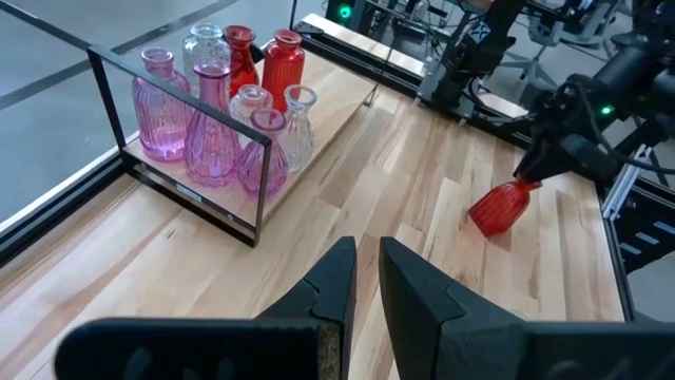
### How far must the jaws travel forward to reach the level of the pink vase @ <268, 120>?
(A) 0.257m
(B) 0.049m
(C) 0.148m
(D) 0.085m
(A)

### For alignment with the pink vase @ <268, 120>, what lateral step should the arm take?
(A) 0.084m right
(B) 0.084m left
(B)

